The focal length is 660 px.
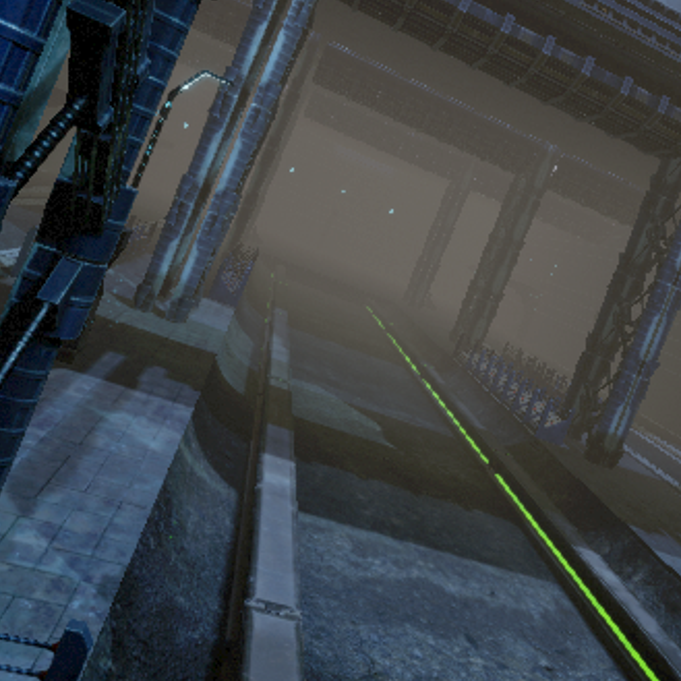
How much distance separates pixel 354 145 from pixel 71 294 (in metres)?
67.4

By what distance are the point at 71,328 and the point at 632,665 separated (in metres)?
10.3

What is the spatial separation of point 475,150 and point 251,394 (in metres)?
20.9

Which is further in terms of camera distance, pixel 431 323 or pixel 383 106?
pixel 431 323

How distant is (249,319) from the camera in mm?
26493

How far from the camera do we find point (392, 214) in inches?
3011

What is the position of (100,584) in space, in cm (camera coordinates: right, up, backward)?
(-220, -226, -714)

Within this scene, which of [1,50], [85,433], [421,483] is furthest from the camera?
[421,483]

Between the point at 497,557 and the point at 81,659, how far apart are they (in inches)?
426

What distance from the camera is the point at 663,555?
14012mm

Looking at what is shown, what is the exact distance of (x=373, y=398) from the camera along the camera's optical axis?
23.0 metres

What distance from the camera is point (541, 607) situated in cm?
1238

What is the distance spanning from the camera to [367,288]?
50.7 m

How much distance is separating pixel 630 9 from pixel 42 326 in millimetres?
17979

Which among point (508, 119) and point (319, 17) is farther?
point (508, 119)

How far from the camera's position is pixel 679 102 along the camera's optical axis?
59.2ft

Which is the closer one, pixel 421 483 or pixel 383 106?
pixel 421 483

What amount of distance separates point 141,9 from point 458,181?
159 ft

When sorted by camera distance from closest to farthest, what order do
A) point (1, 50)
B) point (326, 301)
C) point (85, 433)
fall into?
point (1, 50), point (85, 433), point (326, 301)

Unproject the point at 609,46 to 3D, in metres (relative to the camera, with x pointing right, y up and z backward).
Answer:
(7.70, 8.44, -17.17)

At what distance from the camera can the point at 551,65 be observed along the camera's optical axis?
17.7 metres

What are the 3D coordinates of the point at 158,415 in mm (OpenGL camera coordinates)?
(-2877, -1127, -11768)

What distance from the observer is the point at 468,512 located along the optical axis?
1576cm
